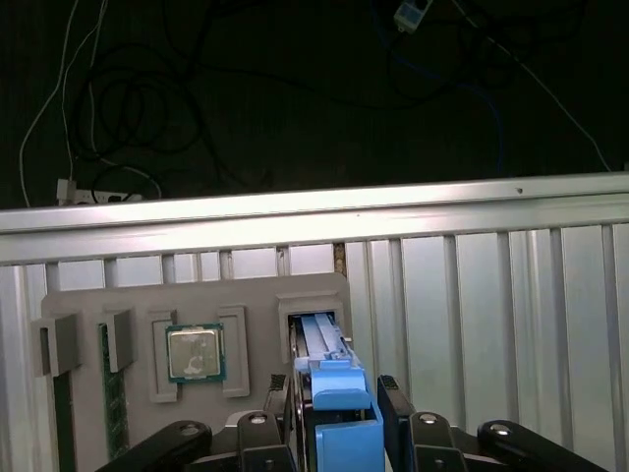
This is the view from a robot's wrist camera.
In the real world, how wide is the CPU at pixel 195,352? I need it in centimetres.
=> 3.6 centimetres
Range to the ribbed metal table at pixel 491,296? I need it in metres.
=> 0.280 metres
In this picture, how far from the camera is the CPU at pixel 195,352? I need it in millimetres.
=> 250 millimetres
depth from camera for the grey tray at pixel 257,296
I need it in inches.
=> 10.4 inches
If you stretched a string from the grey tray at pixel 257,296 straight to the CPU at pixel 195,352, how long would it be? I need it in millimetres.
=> 53 millimetres
